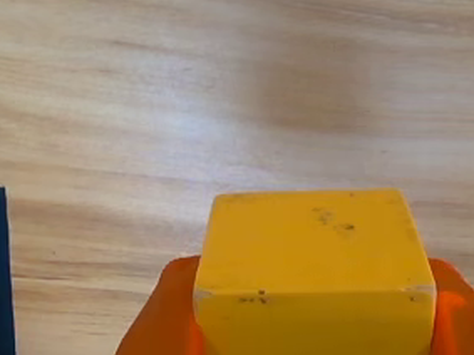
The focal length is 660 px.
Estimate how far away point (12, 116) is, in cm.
21.7
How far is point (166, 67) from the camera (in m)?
0.210
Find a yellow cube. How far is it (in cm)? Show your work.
Location: (314, 288)
Edges: (198, 320), (433, 314)
Span in the image = sqrt((433 - 198)**2 + (320 - 314)**2) = 235 px
Real span ~ 4.0 cm
Depth = focal length * real span / span in the image = 660 * 4.0 / 235 = 11.2 cm
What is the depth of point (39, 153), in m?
0.222
